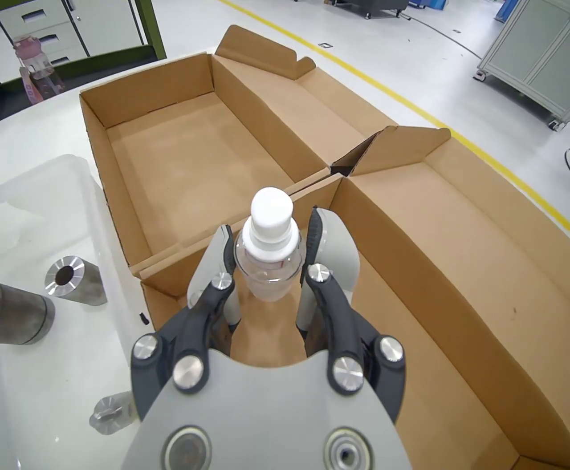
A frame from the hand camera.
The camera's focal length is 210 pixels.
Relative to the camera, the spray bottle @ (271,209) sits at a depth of 9.1 centimeters.
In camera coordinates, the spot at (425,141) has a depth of 28.4 centimeters.
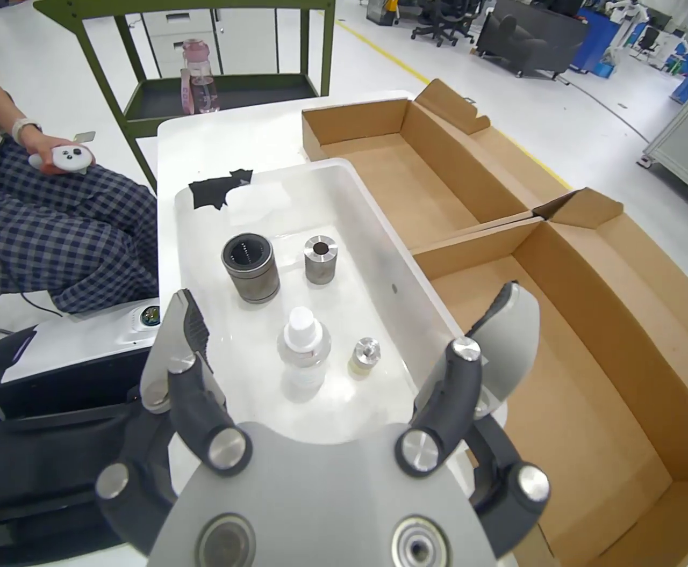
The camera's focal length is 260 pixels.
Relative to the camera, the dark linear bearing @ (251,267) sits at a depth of 25.0 centimeters.
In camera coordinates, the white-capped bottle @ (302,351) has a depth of 18.5 centimeters.
